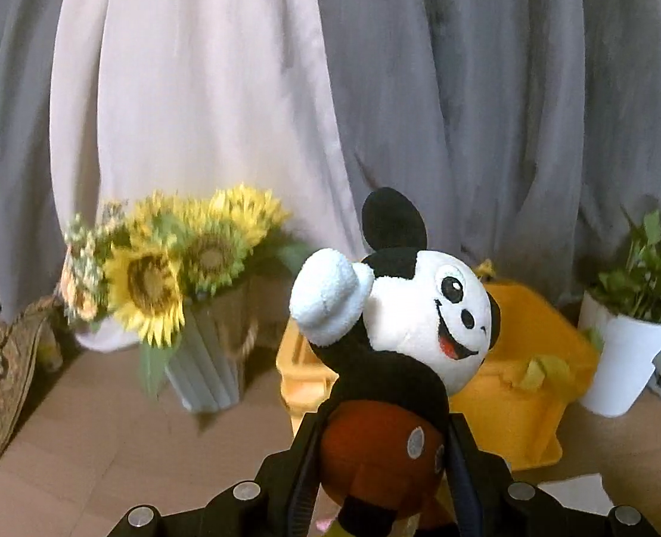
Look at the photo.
(1) How far does the spot at (638,81) lie from the point of view of this shot, in centimeters? Digits only.
Solution: 31.5
(2) How far into the scene is the spot at (168,115), counting from the camera, in centimeters? Digits only.
Solution: 44.0
(3) Please report the distance between the lens and the spot at (238,409). In centimeters, please. Digits only.
Solution: 43.4
(4) camera to the spot at (608,320) distance pls
In centimeters, please. Digits only.
Solution: 33.1
(5) Which of these is closer to the viewer: the spot at (385,475) or the spot at (496,42)?
Solution: spot at (385,475)
(6) Give me the range from the camera to the spot at (442,168). In centimeters, please. Digits only.
Solution: 43.6
(7) Kindly provide the distance between the spot at (608,320) and the spot at (385,475). In centimeters, please. Digits only.
Solution: 39.7
